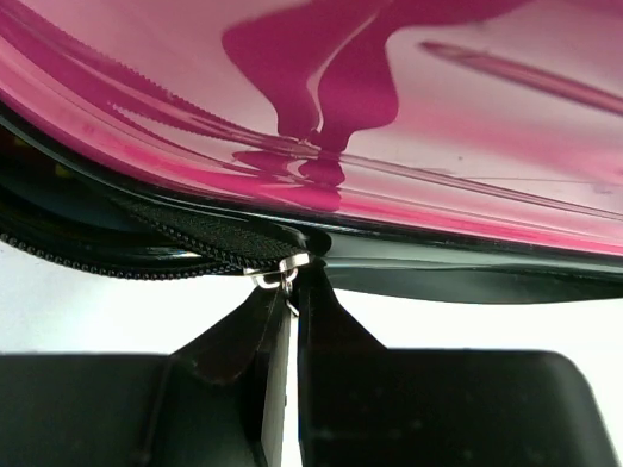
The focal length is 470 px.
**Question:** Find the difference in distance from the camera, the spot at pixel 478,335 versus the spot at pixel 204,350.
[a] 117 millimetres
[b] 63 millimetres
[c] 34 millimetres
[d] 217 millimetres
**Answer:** d

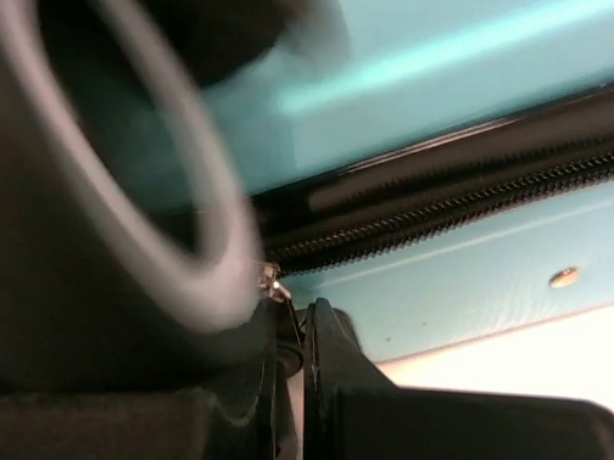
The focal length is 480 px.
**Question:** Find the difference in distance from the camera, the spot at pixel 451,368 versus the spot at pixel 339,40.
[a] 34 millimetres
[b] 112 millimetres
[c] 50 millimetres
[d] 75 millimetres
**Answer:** b

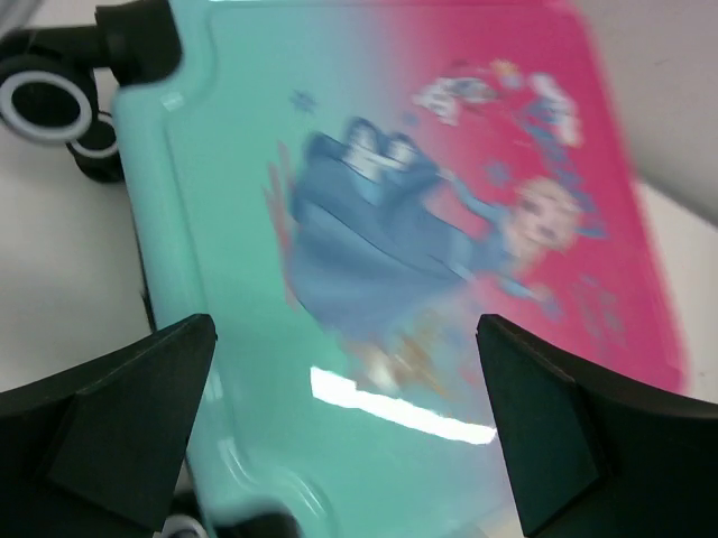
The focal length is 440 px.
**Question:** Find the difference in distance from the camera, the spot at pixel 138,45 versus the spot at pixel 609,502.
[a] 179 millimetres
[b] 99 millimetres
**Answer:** a

